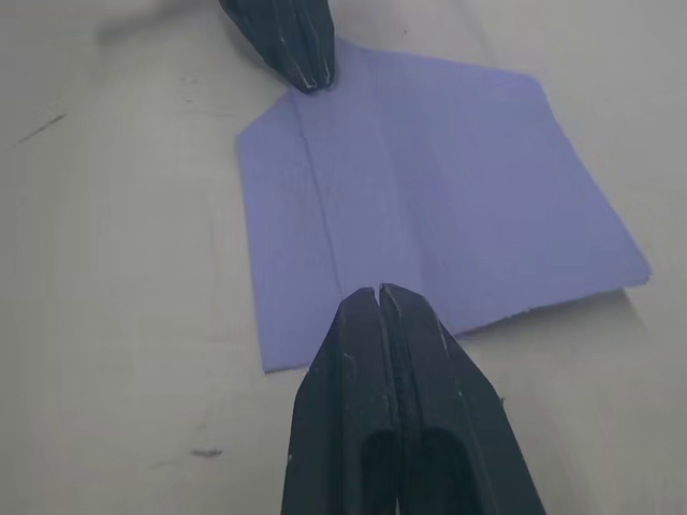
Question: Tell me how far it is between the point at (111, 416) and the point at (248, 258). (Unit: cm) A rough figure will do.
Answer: 5cm

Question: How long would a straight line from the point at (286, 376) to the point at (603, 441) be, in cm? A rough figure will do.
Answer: 7cm

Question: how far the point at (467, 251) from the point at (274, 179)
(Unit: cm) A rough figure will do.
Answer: 6cm

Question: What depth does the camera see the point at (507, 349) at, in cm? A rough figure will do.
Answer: 10cm

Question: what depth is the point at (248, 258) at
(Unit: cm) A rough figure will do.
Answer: 11cm

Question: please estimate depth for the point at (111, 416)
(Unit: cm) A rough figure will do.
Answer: 9cm

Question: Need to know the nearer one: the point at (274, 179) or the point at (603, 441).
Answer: The point at (603, 441)

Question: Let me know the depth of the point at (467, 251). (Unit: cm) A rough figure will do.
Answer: 11cm

